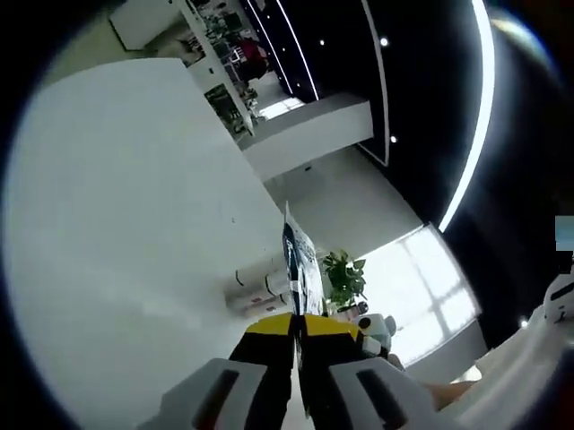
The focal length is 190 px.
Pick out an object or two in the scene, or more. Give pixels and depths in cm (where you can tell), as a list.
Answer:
- black-and-white plush toy (374, 328): 25.1 cm
- white table (134, 225): 16.2 cm
- green potted plant (346, 278): 106.4 cm
- thin flat sachet (301, 266)

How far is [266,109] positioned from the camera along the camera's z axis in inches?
192.05

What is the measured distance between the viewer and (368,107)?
2.347 metres

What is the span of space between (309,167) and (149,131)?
3689mm

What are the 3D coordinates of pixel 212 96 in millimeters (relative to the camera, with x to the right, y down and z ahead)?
(-1364, -2138, 2321)

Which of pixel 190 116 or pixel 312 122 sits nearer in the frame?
pixel 190 116

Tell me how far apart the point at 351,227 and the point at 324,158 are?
1.723 metres

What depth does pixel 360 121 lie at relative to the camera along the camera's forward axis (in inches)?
99.23

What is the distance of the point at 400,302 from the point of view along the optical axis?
7.098 feet

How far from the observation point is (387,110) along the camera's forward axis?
2.171 metres

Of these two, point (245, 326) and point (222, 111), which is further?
point (222, 111)

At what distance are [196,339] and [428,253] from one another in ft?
9.963

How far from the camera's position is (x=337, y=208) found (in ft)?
10.205

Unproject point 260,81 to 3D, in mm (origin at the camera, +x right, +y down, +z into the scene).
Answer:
(-1105, -4563, 4584)

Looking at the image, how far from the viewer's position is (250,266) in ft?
0.972

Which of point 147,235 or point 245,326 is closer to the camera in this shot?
point 147,235

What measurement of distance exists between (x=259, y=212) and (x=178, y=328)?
0.623 meters

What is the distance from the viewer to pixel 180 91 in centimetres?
38.7
